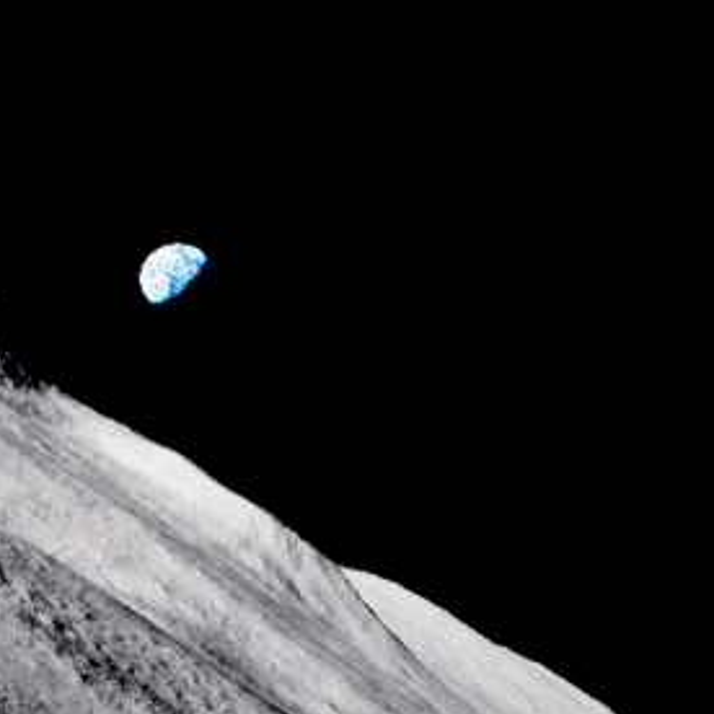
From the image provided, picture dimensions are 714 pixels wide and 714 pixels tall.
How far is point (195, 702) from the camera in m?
36.4

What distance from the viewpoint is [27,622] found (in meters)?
32.6

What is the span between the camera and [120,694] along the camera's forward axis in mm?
30176

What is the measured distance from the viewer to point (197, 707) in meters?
35.7

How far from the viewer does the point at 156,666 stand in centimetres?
3913

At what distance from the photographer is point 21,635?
30243mm

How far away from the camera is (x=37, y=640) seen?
30.8 meters

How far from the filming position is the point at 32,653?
28.7 metres
